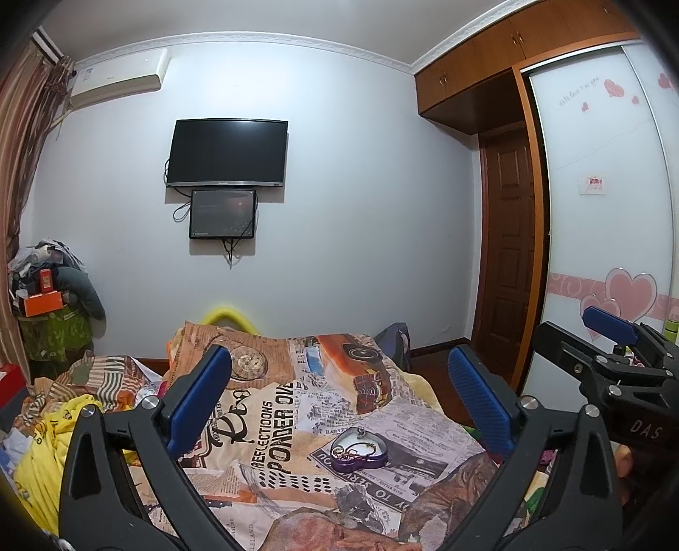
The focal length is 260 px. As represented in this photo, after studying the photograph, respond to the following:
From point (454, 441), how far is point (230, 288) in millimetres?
1428

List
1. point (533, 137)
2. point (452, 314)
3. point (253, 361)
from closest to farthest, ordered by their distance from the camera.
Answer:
point (253, 361), point (533, 137), point (452, 314)

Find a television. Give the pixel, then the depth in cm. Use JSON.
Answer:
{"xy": [229, 153], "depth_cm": 131.6}

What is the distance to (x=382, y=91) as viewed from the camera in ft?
5.467

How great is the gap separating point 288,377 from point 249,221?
3.215 feet

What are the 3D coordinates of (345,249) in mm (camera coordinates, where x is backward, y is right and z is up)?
(-1722, 36, 154)

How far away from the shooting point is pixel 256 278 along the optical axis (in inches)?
60.73

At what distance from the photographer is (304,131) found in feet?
4.978

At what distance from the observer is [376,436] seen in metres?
0.411

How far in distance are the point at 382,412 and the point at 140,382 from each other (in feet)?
2.972

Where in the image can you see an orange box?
(43, 303)

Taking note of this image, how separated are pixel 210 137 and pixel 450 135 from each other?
1.917 meters

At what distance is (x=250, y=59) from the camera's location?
4.230ft

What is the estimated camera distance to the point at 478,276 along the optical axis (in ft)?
6.965

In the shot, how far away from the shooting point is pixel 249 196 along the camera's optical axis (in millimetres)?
1395

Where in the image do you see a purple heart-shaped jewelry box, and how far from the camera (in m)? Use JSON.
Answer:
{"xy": [359, 452], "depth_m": 0.384}

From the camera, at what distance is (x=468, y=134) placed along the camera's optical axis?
1.994 meters

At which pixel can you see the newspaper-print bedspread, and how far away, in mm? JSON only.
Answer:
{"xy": [272, 424], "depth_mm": 461}

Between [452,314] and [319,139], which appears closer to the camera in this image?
[319,139]

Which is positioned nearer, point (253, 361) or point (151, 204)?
point (253, 361)

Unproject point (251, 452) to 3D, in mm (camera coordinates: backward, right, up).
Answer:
(-362, -156, -318)
